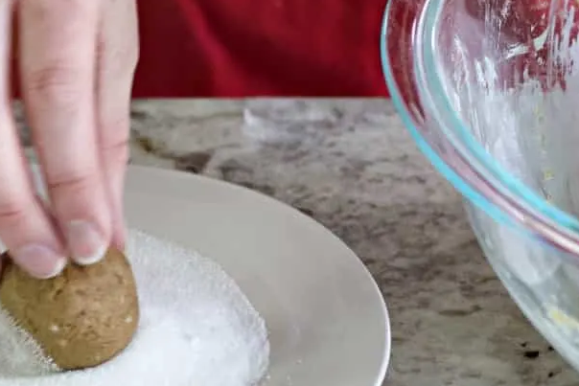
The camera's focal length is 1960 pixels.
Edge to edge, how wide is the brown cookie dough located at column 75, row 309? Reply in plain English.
Around 37 millimeters, I'd say.
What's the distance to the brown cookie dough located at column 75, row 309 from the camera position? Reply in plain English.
About 518 millimeters.
